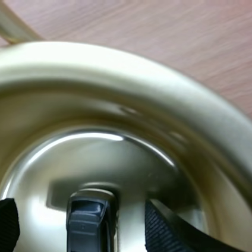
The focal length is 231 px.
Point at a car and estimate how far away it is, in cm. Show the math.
Pixel: (89, 238)
Edges: (67, 237), (114, 236)
Span in the image = √((114 - 67)² + (237 - 236)²) = 47 px
Real span ≈ 2.5 cm
Distance from the camera = focal length × real span / span in the image = 231 × 2.5 / 47 = 12.3 cm
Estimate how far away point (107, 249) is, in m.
0.12
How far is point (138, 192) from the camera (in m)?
0.13
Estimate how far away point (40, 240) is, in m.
0.14
